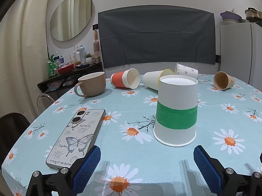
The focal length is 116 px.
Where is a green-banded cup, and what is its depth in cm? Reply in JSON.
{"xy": [176, 112], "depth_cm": 14.5}
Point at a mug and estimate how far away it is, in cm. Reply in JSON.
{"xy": [91, 84], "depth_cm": 33.2}
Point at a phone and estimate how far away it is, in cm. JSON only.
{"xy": [77, 136], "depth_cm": 17.6}
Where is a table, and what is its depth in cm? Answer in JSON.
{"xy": [231, 97], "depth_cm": 31.2}
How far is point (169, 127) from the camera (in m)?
0.158
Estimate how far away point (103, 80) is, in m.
0.363
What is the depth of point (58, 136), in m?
0.192
